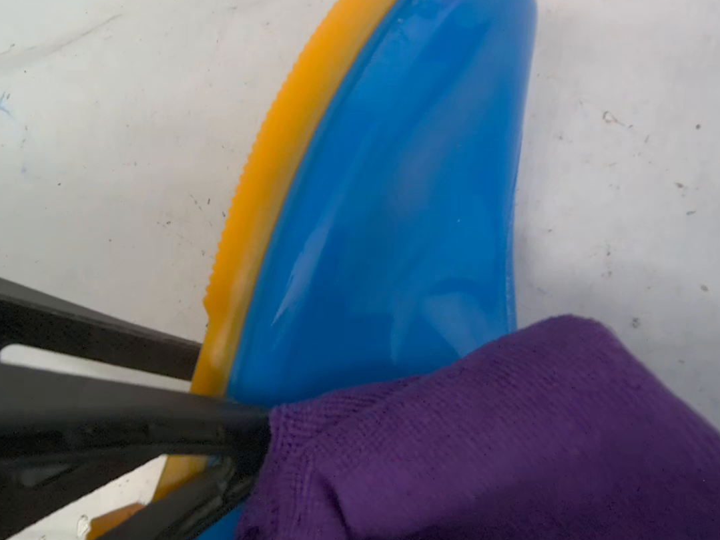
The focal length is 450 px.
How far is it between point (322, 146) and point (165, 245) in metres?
0.128

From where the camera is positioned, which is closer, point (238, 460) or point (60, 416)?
point (60, 416)

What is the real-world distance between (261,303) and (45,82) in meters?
0.246

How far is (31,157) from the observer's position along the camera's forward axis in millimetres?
239

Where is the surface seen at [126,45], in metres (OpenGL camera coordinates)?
(-0.128, 0.113, -0.249)

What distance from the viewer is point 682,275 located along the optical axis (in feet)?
0.498

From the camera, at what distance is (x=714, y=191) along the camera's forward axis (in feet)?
0.521

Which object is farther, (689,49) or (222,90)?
(222,90)

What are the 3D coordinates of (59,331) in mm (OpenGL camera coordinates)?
(-75, -14, -106)

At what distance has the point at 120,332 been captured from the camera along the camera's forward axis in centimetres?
11.2

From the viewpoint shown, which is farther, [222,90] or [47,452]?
[222,90]

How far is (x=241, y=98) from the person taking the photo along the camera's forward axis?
219mm

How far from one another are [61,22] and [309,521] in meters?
0.312

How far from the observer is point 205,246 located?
0.197m

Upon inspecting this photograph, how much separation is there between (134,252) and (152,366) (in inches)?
4.07

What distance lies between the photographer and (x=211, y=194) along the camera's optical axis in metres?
0.205

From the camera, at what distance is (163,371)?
0.120 metres
